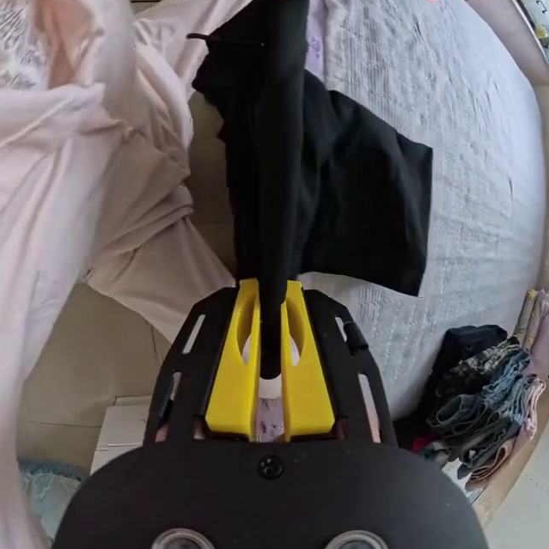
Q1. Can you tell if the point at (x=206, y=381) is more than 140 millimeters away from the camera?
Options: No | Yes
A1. No

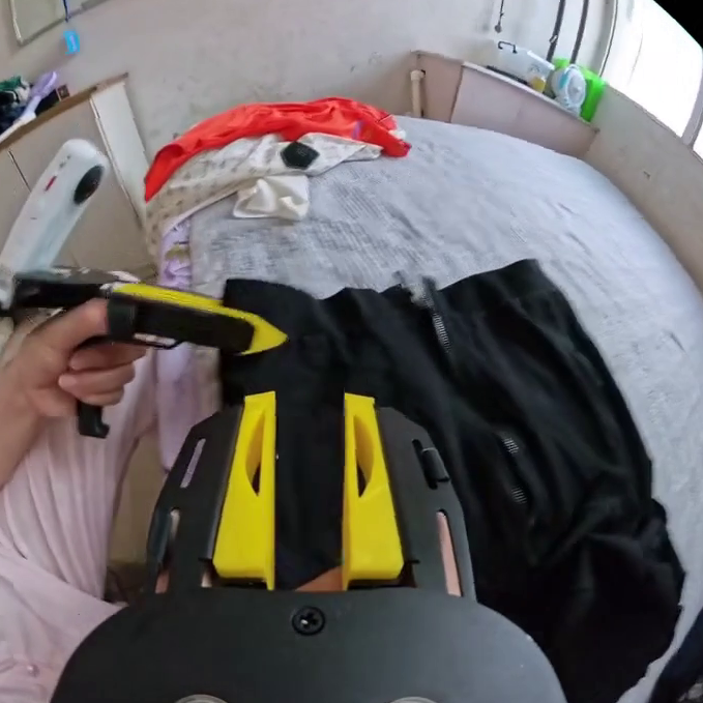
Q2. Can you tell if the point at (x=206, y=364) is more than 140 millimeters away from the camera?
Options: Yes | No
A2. Yes

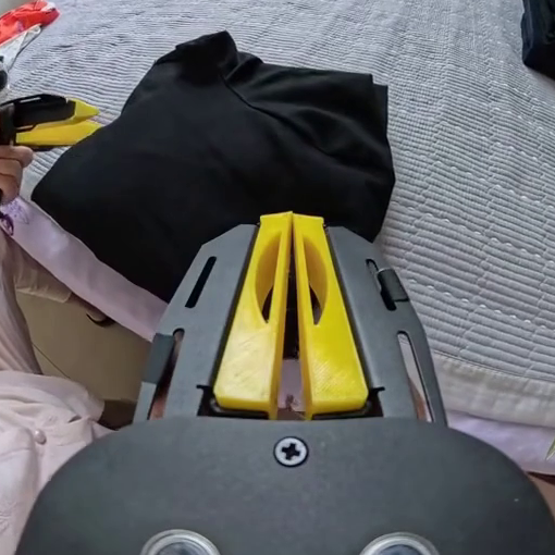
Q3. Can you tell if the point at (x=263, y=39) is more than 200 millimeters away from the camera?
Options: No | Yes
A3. Yes

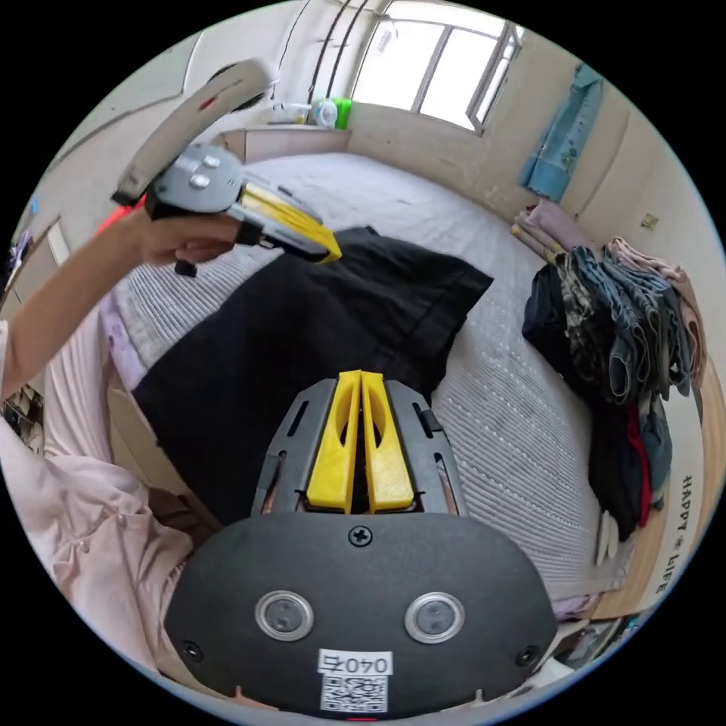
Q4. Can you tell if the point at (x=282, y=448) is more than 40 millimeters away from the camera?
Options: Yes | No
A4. Yes

